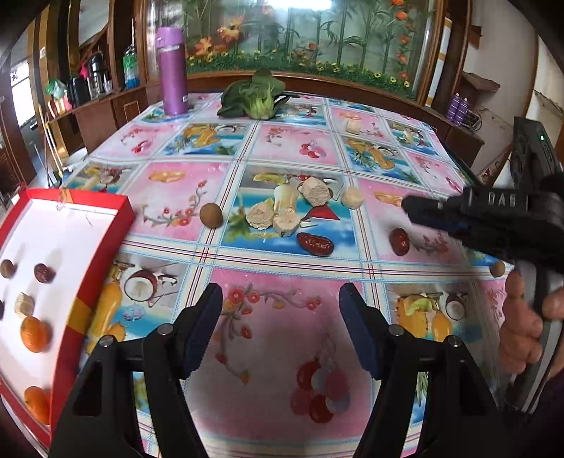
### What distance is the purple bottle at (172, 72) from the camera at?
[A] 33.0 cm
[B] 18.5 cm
[A]

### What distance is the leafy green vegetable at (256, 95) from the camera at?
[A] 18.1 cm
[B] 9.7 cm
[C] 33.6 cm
[C]

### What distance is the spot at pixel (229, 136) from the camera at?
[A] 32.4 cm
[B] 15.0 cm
[A]

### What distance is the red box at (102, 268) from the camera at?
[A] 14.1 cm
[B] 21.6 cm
[A]

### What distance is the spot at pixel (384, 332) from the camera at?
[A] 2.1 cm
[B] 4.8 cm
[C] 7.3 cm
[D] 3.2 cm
[C]

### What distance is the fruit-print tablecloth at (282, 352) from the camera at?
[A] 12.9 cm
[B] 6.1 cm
[A]

